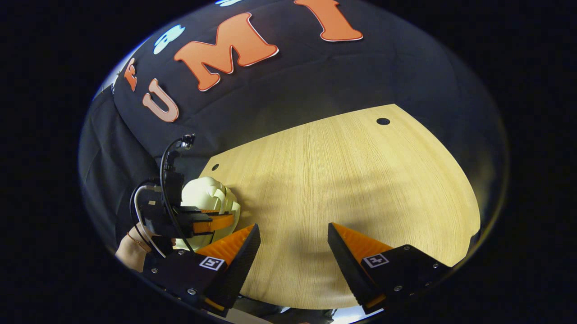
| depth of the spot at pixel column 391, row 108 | 48.1 centimetres |
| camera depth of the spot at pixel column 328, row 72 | 41.3 centimetres |
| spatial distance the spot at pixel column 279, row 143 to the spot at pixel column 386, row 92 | 55.9 centimetres |
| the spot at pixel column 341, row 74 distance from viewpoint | 41.2 centimetres |
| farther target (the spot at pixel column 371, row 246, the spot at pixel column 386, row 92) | the spot at pixel column 386, row 92 |
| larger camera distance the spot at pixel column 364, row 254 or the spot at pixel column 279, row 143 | the spot at pixel column 279, row 143 |
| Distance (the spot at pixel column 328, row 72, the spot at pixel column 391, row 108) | 34.0 centimetres |
